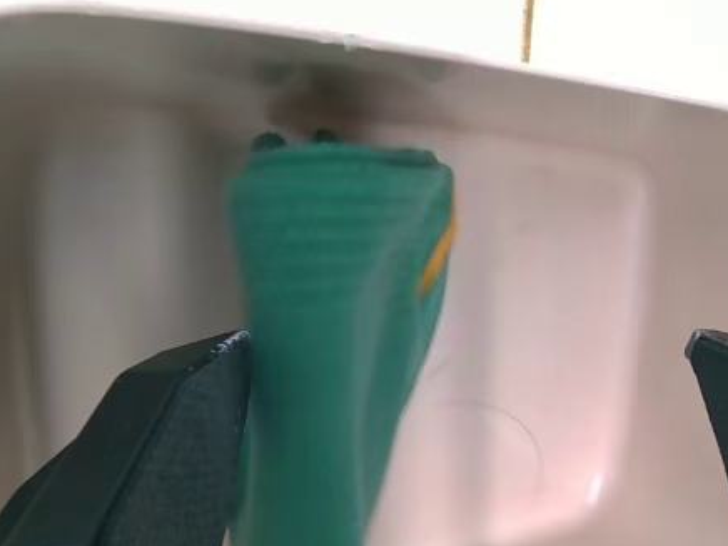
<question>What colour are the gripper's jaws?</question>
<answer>The gripper's jaws are black.</answer>
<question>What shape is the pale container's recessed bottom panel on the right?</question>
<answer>Rectangular with rounded corners</answer>
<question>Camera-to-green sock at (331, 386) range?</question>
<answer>105 mm</answer>
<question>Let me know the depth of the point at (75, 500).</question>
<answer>62 mm</answer>
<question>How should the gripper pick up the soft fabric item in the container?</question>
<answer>Pinch the fabric and lift gently</answer>
